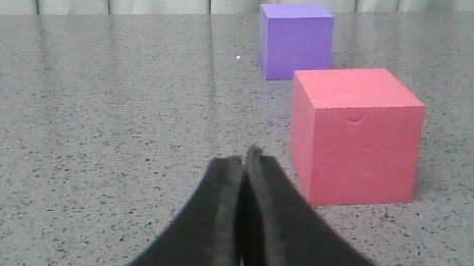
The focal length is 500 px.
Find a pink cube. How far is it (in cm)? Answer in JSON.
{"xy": [356, 117], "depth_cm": 26.5}
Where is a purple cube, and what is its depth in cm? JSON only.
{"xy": [297, 30], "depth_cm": 45.2}
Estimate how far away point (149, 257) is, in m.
0.07
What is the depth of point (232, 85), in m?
0.46
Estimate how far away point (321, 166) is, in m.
0.27
